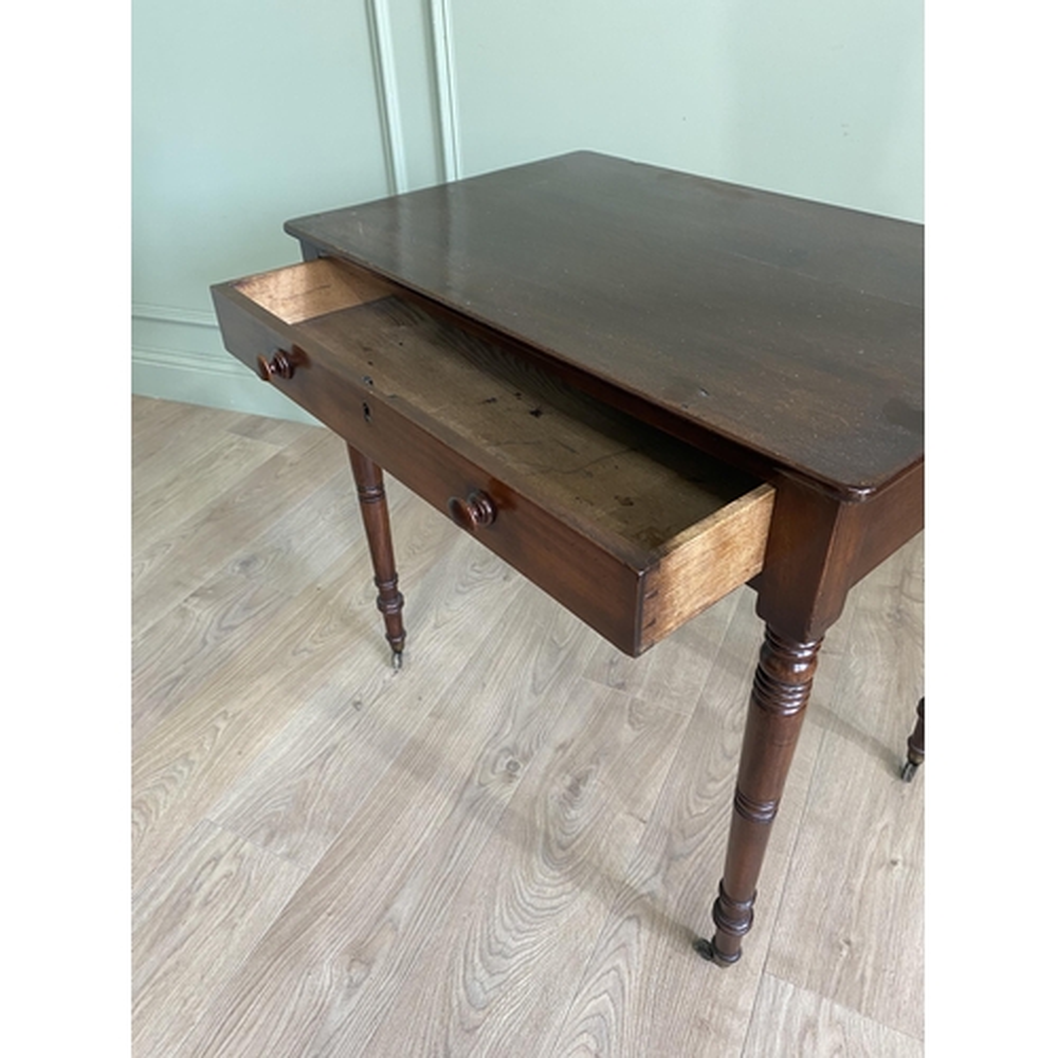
How broad is the turned table leg at pixel x=758, y=783?
A. 0.11 m B. 0.05 m
B
I want to know how far the turned table leg at pixel x=758, y=783 is from the camera.
A. 1.58 m B. 3.10 m C. 0.81 m
A
What distance separates the wooden tabletop at pixel x=680, y=299 from the turned table leg at pixel x=758, y=783?
A. 1.63 m B. 1.02 m C. 0.63 m D. 0.40 m
C
Need depth of the wooden tabletop at pixel x=680, y=299 from the camera.
A. 12.57 m B. 1.64 m C. 3.23 m D. 6.37 m
B
